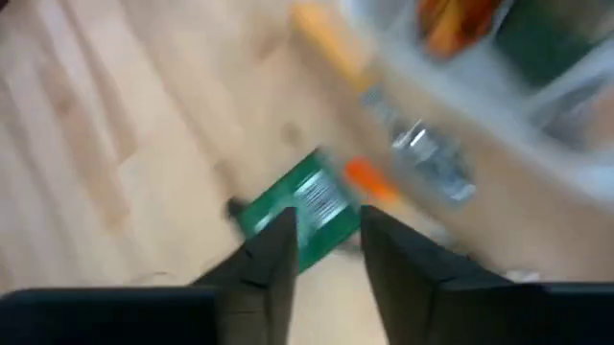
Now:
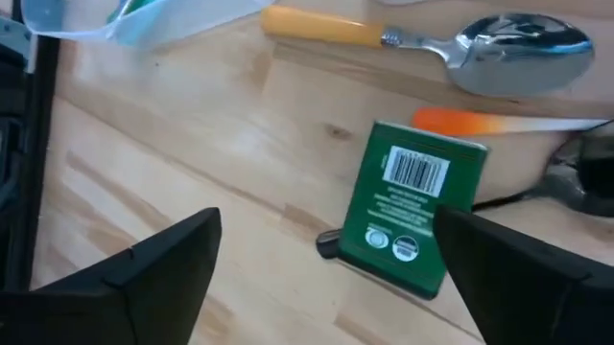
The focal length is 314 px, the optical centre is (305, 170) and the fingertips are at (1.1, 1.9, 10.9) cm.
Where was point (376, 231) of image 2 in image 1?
[270, 219]
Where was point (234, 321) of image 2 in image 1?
[127, 218]
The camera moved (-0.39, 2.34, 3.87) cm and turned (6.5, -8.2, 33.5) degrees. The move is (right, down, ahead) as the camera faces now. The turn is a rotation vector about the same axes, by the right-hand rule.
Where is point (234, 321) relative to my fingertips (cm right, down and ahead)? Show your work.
In image 1: (127, 218)
Lens distortion: small
Without the rotation = (127, 218) rotated by (-6.5, 8.2, -33.5) degrees = (238, 327)
Parallax in y = 327 − 321 = 6 px, too small to triangulate
Depth by eye ≈ 26.5 cm
Right of the camera ≈ -6.1 cm
Down from the camera ≈ 12.9 cm
Offset = (right, down, depth) − fingertips = (-6.1, 12.9, 26.5) − (1.1, 1.9, 10.9) = (-7.2, 11.0, 15.6) cm
Between the fingers? no
